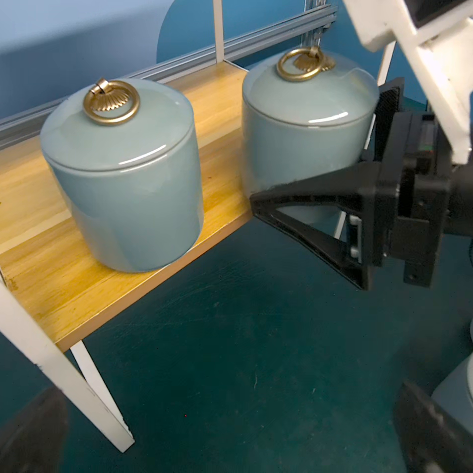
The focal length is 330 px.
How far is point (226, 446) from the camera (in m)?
0.268
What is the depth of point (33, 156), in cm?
27.5
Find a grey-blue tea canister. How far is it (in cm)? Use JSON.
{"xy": [117, 137], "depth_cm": 14.2}
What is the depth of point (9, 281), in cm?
19.3
